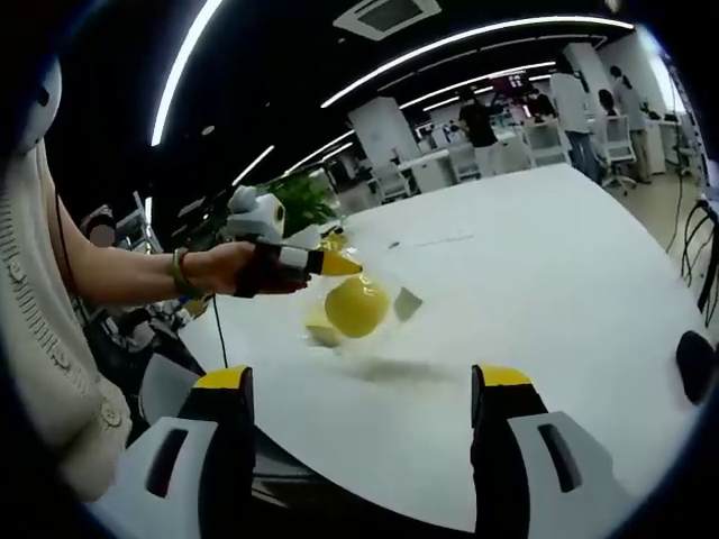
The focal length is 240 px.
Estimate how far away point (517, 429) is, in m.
0.049
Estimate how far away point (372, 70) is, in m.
3.148
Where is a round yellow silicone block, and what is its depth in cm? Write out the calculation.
Pixel: (355, 308)
Opposite edges: (335, 327), (377, 285)
Span in pixels = √((377 - 335)² + (327 - 285)²) = 59 px
True span ≈ 7.7 cm
Distance from the camera = focal length × true span / span in pixels = 240 × 7.7 / 59 = 31.3 cm
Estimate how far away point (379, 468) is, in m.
0.186
